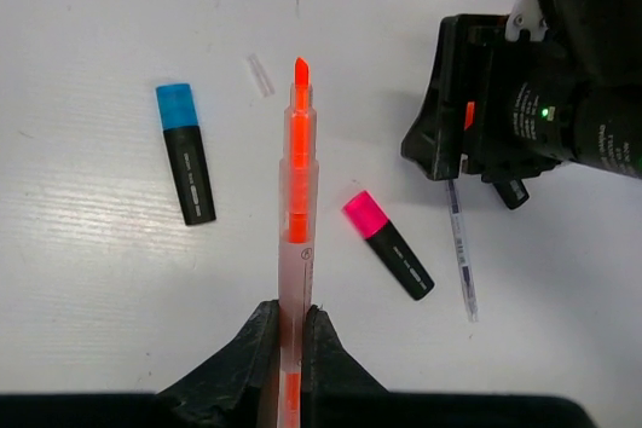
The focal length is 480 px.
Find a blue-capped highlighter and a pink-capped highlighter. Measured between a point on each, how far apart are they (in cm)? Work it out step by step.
Blue-capped highlighter: pixel (183, 137), depth ≈ 35.3 cm
Pink-capped highlighter: pixel (368, 217), depth ≈ 39.3 cm
Difference across the image ≈ 15.3 cm
Depth difference = 39.3 − 35.3 = 4.0 cm
Total distance = √(difference across the image² + depth difference²) = √(15.3² + 4.0²) = 15.8 cm
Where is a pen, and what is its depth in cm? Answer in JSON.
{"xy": [298, 162], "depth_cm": 11.8}
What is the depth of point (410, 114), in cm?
41.8
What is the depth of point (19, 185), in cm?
33.8
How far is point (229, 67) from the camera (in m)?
0.376
